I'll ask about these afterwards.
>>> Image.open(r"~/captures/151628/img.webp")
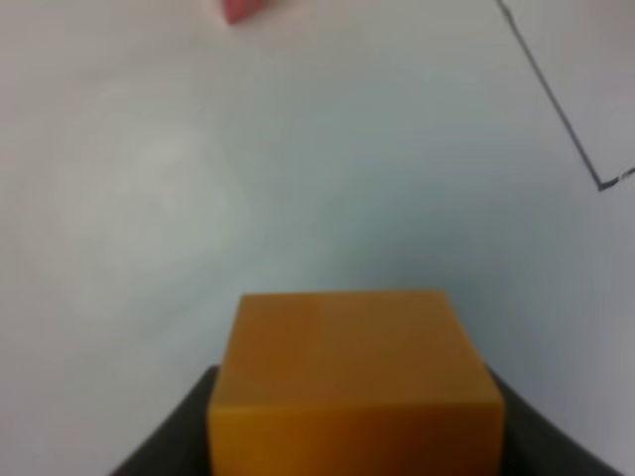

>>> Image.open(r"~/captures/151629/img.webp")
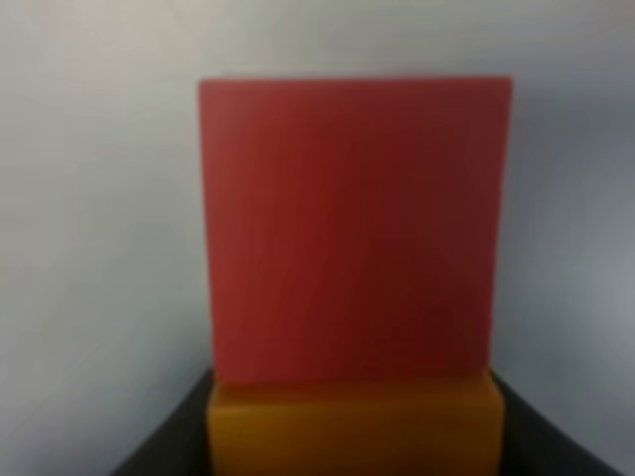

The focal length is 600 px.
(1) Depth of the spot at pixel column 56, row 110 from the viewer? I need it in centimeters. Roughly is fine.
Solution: 13
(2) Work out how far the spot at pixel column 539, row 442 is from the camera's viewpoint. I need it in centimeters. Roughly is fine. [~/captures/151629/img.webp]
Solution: 11
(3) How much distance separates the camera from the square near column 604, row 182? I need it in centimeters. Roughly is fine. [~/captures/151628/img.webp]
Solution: 30
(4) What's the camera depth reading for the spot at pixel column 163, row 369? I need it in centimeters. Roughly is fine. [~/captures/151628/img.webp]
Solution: 29
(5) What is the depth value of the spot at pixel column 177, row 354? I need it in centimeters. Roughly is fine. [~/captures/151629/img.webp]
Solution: 15
